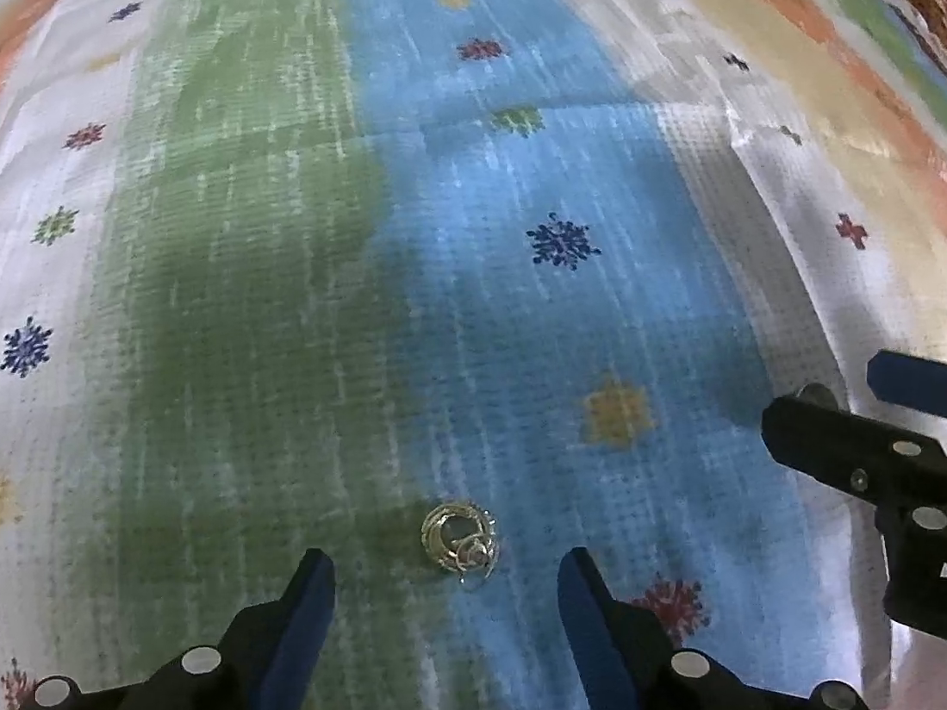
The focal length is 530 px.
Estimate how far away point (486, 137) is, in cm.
17.2
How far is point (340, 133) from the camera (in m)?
0.172
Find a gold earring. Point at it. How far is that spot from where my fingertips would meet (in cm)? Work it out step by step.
Where the fingertips would meet: pixel (445, 571), depth ~ 13.1 cm
Gold earring: pixel (459, 545), depth ~ 13.3 cm
Ahead = object depth - fingertip depth = 13.3 - 13.1 = 0.2 cm
Right of the fingertips ~ 0.4 cm
Down from the fingertips ~ -0.6 cm
Total distance = sqrt(ahead**2 + right**2 + down**2) = sqrt(0.2**2 + 0.4**2 + (-0.6)**2) = 0.7 cm
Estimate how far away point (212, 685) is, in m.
0.071
